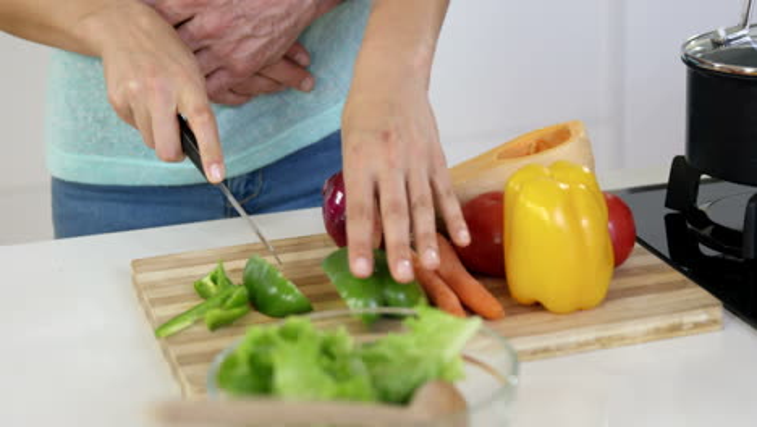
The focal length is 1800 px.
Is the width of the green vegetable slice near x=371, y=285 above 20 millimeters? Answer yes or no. Yes
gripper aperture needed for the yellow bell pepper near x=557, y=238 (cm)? 7.7
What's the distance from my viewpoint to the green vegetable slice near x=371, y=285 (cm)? 129.5
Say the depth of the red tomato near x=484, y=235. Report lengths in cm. 137.2
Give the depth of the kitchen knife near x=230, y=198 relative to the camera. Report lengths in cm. 135.5
